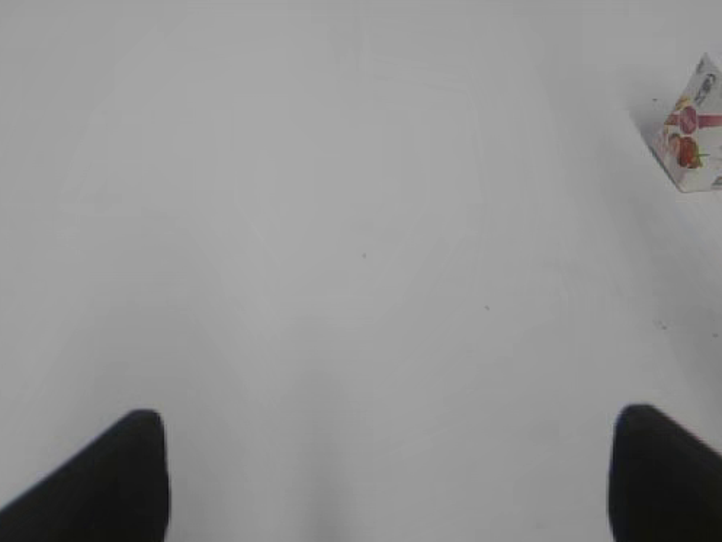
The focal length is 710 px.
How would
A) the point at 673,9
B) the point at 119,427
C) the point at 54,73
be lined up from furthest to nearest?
1. the point at 673,9
2. the point at 54,73
3. the point at 119,427

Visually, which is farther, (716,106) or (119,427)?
(716,106)

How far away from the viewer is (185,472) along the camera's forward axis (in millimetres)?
369

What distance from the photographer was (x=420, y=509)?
0.365 metres

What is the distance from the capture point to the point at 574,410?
408 millimetres

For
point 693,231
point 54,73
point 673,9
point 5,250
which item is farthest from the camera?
point 673,9

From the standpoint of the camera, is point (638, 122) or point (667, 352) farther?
point (638, 122)

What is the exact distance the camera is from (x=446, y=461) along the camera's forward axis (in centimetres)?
38.2

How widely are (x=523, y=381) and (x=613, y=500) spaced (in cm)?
30.5

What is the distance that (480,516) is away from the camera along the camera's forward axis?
36.5 cm

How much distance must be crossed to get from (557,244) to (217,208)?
0.771ft

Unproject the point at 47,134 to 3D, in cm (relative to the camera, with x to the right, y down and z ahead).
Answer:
(-22.9, -10.0, 52.8)

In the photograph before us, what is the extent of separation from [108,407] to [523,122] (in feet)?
1.248

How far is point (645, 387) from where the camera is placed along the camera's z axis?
42.1 centimetres

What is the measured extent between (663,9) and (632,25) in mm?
52

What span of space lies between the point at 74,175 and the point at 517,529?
0.368 m

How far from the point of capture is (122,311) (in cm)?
43.0

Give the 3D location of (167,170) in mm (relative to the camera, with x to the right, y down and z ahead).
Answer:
(-138, -72, 511)

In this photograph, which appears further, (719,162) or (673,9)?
(673,9)

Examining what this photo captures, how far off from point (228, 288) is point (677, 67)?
46.5 centimetres

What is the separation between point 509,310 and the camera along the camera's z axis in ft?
1.477

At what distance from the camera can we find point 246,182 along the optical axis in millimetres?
509

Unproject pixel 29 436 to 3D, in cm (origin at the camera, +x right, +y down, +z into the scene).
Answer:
(-17.0, 8.5, 37.7)
